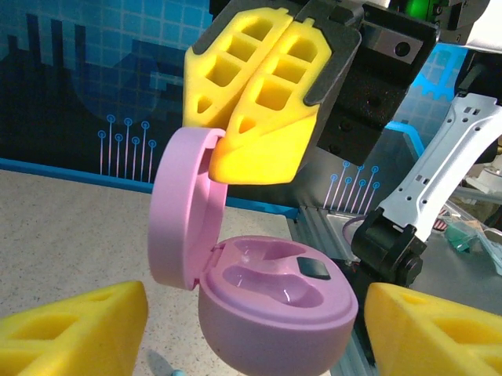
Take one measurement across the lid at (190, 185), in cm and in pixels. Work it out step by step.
True size ≈ 4.6 cm
Opposite edges: (174, 286), (200, 127)
Apparent size = √((200 - 174)² + (286 - 127)²) = 161 px
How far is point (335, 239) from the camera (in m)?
0.631
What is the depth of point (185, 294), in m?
0.418
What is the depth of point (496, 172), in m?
1.168
